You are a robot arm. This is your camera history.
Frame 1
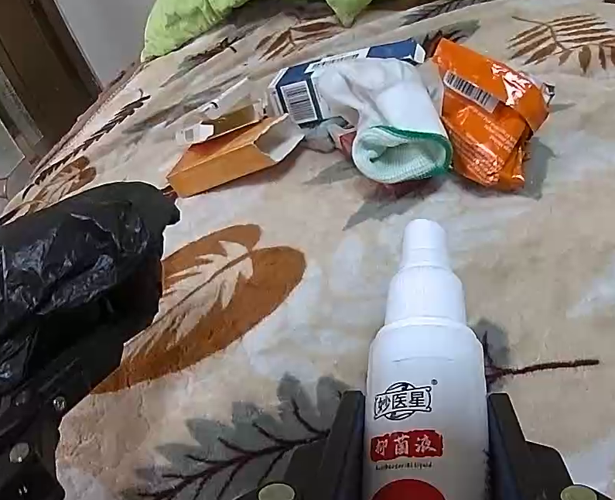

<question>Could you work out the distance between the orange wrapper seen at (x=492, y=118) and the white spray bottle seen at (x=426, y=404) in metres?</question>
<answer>The 3D distance between the orange wrapper seen at (x=492, y=118) and the white spray bottle seen at (x=426, y=404) comes to 0.181 meters.</answer>
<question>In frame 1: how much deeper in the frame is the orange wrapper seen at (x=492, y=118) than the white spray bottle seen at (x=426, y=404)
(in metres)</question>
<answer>The range offset of the orange wrapper seen at (x=492, y=118) beyond the white spray bottle seen at (x=426, y=404) is 0.131 meters.</answer>
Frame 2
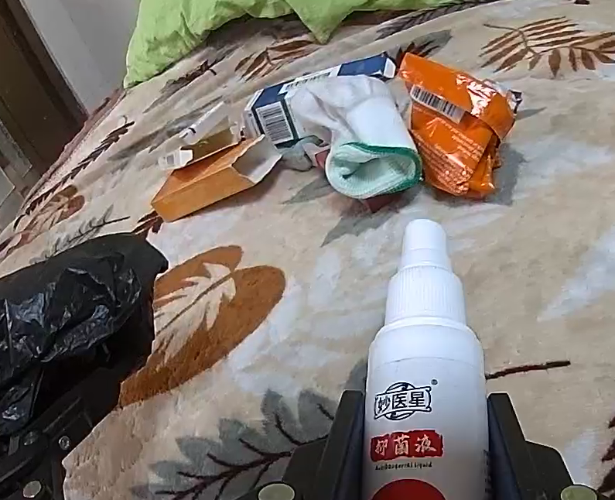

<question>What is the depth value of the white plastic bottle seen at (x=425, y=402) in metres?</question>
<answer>The estimated depth of the white plastic bottle seen at (x=425, y=402) from the camera is 0.098 meters.</answer>
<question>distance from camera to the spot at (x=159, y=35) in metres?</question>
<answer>The spot at (x=159, y=35) lies at roughly 0.733 meters from the camera.</answer>
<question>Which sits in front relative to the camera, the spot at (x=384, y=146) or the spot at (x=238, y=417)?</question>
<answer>Depth-wise, of the spot at (x=384, y=146) and the spot at (x=238, y=417), the nearer is the spot at (x=238, y=417).</answer>
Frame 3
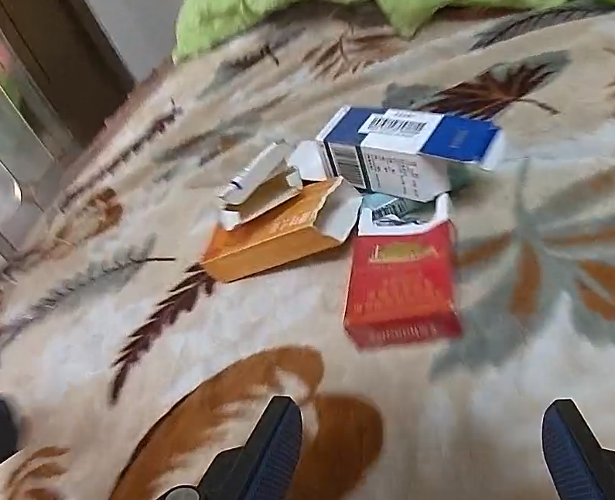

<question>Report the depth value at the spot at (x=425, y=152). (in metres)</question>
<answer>The depth at the spot at (x=425, y=152) is 0.245 meters.</answer>
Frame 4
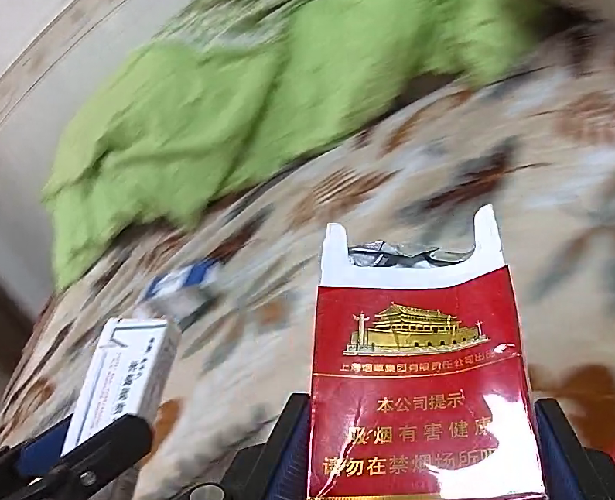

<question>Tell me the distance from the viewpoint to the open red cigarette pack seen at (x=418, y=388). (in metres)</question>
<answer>As far as I can tell, the open red cigarette pack seen at (x=418, y=388) is 0.108 meters from the camera.</answer>
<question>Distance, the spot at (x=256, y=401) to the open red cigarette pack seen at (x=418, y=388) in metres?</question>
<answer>The segment joining the spot at (x=256, y=401) and the open red cigarette pack seen at (x=418, y=388) has a length of 0.288 meters.</answer>
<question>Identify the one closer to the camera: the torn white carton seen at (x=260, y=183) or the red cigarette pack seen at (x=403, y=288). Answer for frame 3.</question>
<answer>Measured from the camera, the closer of the torn white carton seen at (x=260, y=183) and the red cigarette pack seen at (x=403, y=288) is the red cigarette pack.</answer>
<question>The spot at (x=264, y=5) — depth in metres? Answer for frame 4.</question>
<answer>Seen from the camera, the spot at (x=264, y=5) lies at a depth of 0.829 meters.</answer>
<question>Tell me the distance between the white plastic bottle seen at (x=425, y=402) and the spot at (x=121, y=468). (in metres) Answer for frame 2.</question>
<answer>The direct distance between the white plastic bottle seen at (x=425, y=402) and the spot at (x=121, y=468) works out to 0.189 meters.</answer>
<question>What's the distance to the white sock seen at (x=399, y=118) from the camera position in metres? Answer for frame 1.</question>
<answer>The depth of the white sock seen at (x=399, y=118) is 0.248 meters.</answer>
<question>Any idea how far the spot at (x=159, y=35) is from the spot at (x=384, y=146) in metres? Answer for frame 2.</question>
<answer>distance from the spot at (x=159, y=35) to the spot at (x=384, y=146) is roughly 0.653 meters</answer>
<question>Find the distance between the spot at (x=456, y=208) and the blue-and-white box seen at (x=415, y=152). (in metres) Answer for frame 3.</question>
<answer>distance from the spot at (x=456, y=208) to the blue-and-white box seen at (x=415, y=152) is roughly 0.051 meters</answer>
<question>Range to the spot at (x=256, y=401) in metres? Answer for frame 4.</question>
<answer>As far as I can tell, the spot at (x=256, y=401) is 0.373 meters from the camera.</answer>
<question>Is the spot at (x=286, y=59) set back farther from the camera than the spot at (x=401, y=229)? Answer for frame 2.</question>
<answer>yes</answer>
